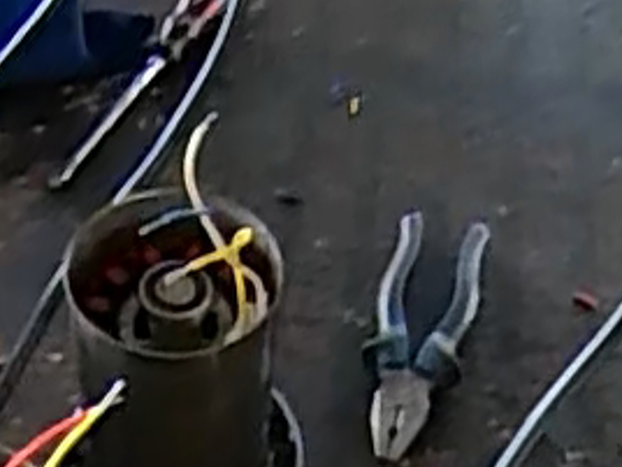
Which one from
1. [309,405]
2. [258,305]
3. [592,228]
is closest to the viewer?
[258,305]

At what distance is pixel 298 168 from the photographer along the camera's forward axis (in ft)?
3.09

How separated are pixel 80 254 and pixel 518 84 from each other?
47.2 cm

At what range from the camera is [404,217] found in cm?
87.8

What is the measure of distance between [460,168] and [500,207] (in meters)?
0.04

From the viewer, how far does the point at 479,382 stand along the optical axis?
0.79 m

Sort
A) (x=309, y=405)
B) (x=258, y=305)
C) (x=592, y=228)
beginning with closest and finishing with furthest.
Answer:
1. (x=258, y=305)
2. (x=309, y=405)
3. (x=592, y=228)

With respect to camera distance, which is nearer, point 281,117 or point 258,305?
point 258,305

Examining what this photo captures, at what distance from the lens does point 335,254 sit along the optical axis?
0.87 meters

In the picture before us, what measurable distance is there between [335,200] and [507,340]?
158 millimetres

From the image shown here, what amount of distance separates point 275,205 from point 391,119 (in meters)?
0.12

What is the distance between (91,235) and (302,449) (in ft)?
0.57

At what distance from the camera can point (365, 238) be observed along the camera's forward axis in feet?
2.86

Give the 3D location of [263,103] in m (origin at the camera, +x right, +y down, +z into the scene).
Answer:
(-0.033, -0.091, 0.995)

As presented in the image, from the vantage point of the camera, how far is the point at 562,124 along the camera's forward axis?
973mm

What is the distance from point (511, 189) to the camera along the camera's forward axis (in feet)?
3.02

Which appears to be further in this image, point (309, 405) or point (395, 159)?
point (395, 159)

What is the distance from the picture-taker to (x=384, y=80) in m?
1.01

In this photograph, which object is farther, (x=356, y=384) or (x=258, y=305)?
(x=356, y=384)

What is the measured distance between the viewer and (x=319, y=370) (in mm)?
804

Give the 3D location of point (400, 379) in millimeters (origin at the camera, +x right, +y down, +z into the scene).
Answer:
(50, 81, 774)

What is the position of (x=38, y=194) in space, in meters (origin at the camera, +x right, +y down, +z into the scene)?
(-0.169, -0.024, 0.888)

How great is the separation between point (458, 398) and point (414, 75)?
1.001 feet
